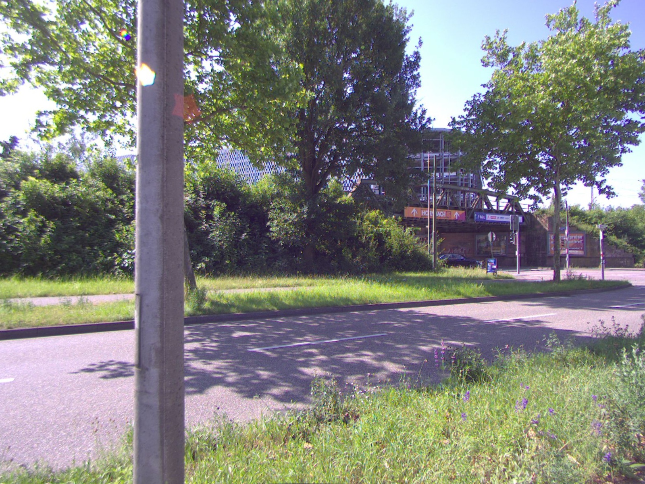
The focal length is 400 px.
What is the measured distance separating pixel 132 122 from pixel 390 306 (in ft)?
34.5

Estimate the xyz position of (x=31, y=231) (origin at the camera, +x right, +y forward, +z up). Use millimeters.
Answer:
(-13107, 17270, 464)

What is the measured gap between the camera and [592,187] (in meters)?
22.8

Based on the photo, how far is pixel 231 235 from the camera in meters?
24.1

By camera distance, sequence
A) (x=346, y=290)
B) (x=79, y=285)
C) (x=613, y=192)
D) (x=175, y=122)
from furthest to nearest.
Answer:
(x=613, y=192) → (x=79, y=285) → (x=346, y=290) → (x=175, y=122)

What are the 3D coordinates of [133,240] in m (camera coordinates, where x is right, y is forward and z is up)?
(-0.82, 1.68, 0.00)

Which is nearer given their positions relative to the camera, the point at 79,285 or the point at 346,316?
the point at 346,316

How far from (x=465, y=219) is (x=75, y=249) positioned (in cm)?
3948

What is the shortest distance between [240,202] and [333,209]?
6.23 metres

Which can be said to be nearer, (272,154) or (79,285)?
(272,154)

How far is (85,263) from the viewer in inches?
729

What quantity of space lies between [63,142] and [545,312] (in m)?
58.3

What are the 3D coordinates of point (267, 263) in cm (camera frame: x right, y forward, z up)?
(-339, 2437, -127)

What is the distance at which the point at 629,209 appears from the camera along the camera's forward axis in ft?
206

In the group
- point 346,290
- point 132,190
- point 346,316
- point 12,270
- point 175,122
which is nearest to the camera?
point 132,190

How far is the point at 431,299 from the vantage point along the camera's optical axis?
42.5 ft

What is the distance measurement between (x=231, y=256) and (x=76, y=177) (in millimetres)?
11632

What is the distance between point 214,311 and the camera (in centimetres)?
925

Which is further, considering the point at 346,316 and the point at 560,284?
the point at 560,284

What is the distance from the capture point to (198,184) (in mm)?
26622

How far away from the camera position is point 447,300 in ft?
43.5

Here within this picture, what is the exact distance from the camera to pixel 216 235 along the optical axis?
22411 millimetres

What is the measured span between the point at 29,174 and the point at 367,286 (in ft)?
66.2
